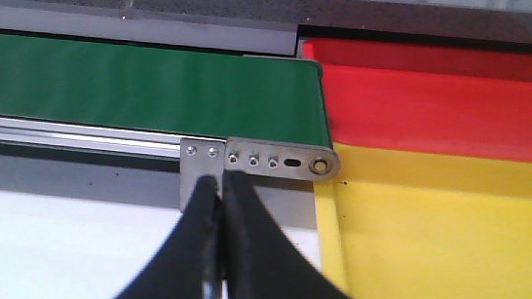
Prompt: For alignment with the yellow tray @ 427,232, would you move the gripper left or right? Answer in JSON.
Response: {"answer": "right"}

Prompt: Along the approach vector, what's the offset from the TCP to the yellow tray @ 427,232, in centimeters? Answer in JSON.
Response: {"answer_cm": 20.1}

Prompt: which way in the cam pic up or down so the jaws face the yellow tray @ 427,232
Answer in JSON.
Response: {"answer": "down"}

